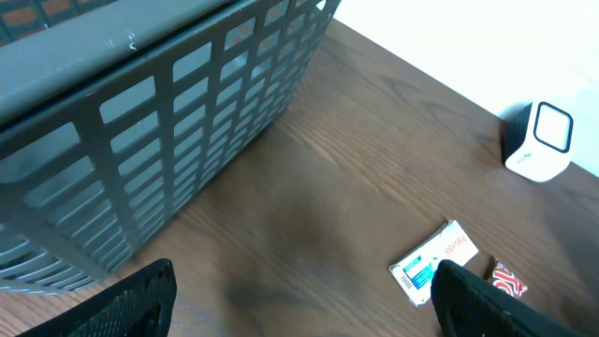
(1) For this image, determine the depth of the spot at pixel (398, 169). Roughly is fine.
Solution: around 467 mm
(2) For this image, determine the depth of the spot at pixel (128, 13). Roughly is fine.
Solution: around 84 mm
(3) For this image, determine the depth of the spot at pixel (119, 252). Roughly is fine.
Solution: around 249 mm
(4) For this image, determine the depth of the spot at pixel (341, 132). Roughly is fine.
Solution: around 472 mm
